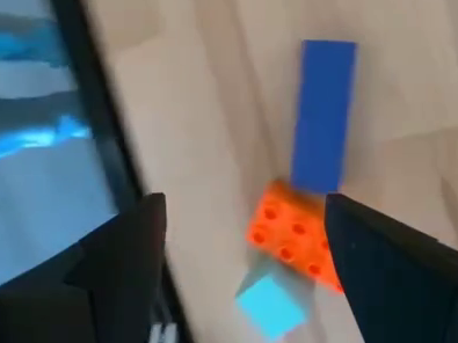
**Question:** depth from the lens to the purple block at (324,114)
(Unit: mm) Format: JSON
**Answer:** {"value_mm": 176}

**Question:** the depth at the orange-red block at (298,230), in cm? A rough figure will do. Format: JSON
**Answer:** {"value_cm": 18}

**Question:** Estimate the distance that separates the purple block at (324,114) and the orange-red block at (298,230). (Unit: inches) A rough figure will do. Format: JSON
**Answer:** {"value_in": 2}

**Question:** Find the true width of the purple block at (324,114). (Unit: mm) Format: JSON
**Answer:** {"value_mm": 24}

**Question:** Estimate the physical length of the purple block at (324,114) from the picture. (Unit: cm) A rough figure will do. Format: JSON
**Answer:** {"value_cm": 7}

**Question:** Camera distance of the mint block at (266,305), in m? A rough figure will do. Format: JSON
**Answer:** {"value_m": 0.19}

